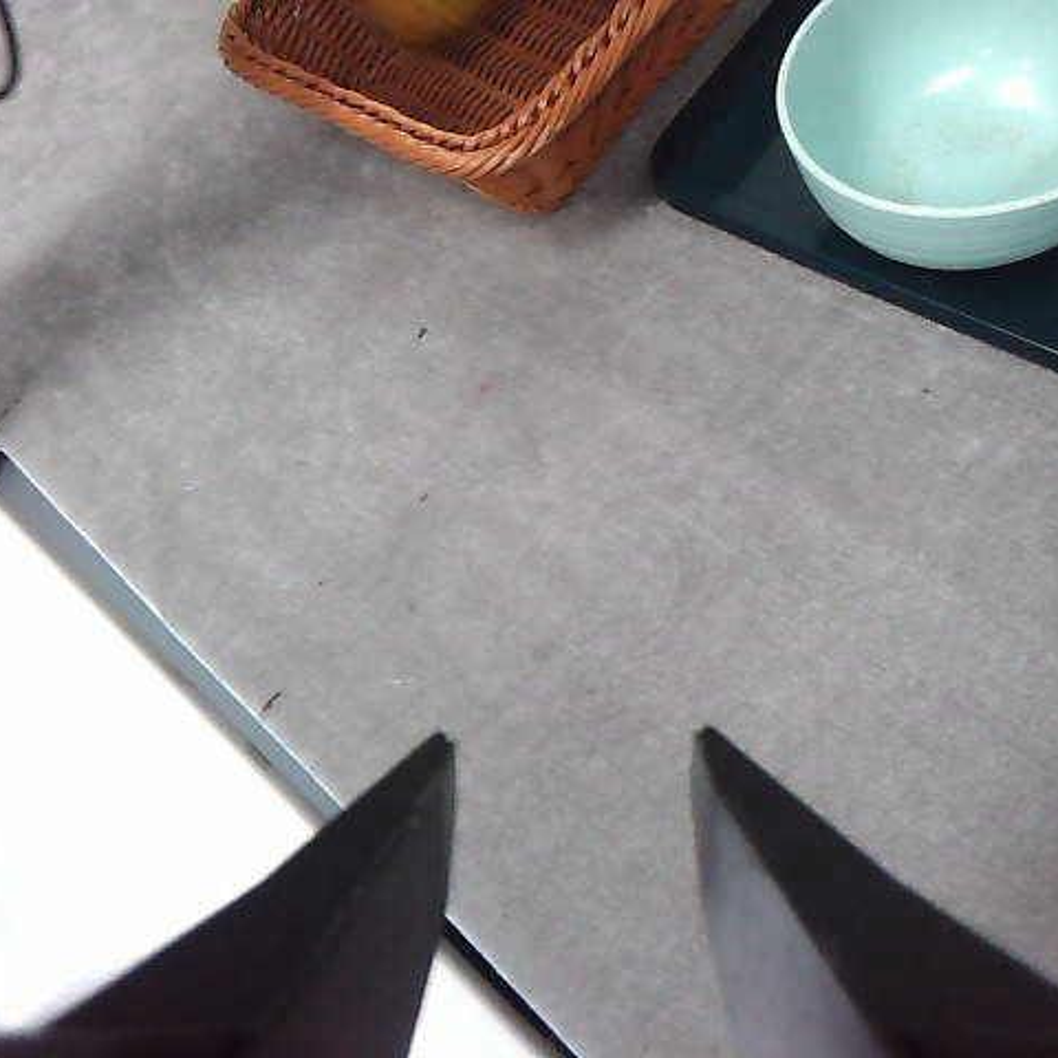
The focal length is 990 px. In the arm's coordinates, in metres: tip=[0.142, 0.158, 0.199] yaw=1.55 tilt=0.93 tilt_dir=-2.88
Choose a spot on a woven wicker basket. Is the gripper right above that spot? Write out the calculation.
Woven wicker basket: pixel (530, 111)
Where the gripper would land: (796, 941)
Gap right in the picture ≈ -0.053 m
Gap up in the picture ≈ 0.262 m
Picture right, in the arm's axes = (cos(yaw), sin(yaw)) = (cos(1.55), sin(1.55)) = (0.021, 1.000)
Picture up, in the arm's axes = (-sin(yaw), cos(yaw)) = (-1.000, 0.021)
Move = gap right * picture right + gap up * picture up = -0.053 * (0.021, 1.000) + 0.262 * (-1.000, 0.021) = (-0.263, -0.047) m
Goal = tip + move = (0.142, 0.158) + (-0.263, -0.047) = (-0.121, 0.111) m
Length of the move = sqrt((-0.263)^2 + (-0.047)^2) = 0.267 m
Lined up (within 0.02 m)? 0.267 >= 0.02, so no
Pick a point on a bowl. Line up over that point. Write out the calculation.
Bowl: pixel (964, 133)
Where the gripper would land: (796, 941)
Gap right in the picture ≈ 0.089 m
Gap up in the picture ≈ 0.264 m
Picture right, in the arm's axes = (cos(yaw), sin(yaw)) = (cos(1.55), sin(1.55)) = (0.021, 1.000)
Picture up, in the arm's axes = (-sin(yaw), cos(yaw)) = (-1.000, 0.021)
Move = gap right * picture right + gap up * picture up = 0.089 * (0.021, 1.000) + 0.264 * (-1.000, 0.021) = (-0.262, 0.095) m
Goal = tip + move = (0.142, 0.158) + (-0.262, 0.095) = (-0.120, 0.253) m
Length of the move = sqrt((-0.262)^2 + 0.095^2) = 0.279 m
Lined up to begin with (within 0.02 m)? 0.279 >= 0.02, so no
